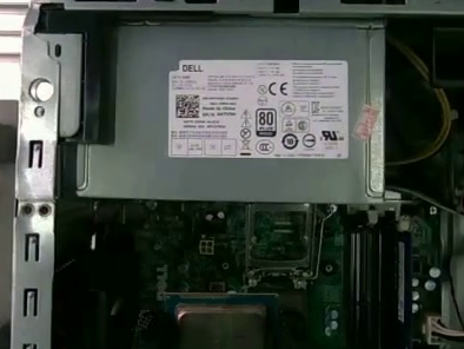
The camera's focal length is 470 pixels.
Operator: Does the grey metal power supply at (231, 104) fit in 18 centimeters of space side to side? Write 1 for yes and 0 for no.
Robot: 1
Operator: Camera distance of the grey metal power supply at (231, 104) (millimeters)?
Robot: Its depth is about 203 millimeters.
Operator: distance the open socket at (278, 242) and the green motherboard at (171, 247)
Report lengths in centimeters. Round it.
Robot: approx 8 centimeters
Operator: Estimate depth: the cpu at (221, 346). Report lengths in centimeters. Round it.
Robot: The camera is 15 centimeters from the cpu at (221, 346).
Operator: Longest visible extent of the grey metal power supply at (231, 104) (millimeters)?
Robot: Roughly 116 millimeters at its longest.
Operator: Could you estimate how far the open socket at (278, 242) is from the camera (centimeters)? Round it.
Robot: Close to 34 centimeters.
